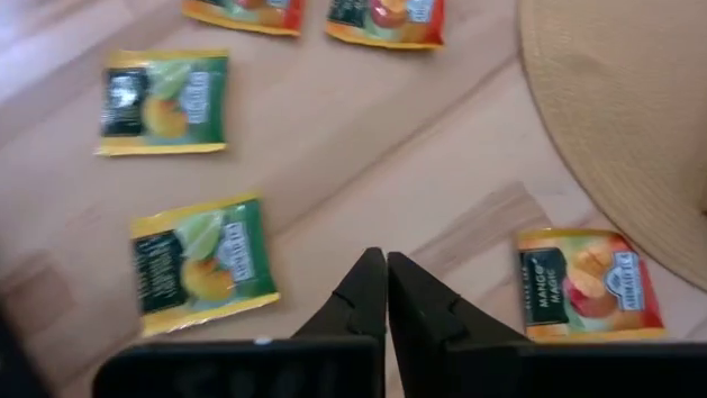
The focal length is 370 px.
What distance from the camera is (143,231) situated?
0.693ft

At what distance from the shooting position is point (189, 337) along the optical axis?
0.667 ft

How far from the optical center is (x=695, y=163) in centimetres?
22.1

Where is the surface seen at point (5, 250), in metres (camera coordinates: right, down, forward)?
(-0.201, 0.030, 0.209)

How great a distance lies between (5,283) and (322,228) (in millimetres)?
183

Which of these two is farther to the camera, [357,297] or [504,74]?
[504,74]

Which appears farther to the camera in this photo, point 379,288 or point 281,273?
point 281,273

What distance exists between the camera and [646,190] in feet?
0.718

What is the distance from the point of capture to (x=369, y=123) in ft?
0.734

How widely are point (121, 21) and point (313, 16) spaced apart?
0.121m

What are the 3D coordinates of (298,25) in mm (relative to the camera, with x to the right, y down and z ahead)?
(-35, -110, 230)

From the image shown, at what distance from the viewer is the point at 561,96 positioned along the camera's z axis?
227 millimetres

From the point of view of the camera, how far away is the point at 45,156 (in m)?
0.217

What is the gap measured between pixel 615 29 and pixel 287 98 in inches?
8.52

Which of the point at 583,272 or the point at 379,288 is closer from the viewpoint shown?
the point at 379,288

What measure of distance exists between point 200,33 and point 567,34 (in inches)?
9.24

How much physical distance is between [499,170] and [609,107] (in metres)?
0.083

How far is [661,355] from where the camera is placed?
35 mm

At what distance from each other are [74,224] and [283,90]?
5.76 inches

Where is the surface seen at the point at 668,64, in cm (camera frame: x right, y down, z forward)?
(20.2, -8.6, 23.0)

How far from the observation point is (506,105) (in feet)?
0.741
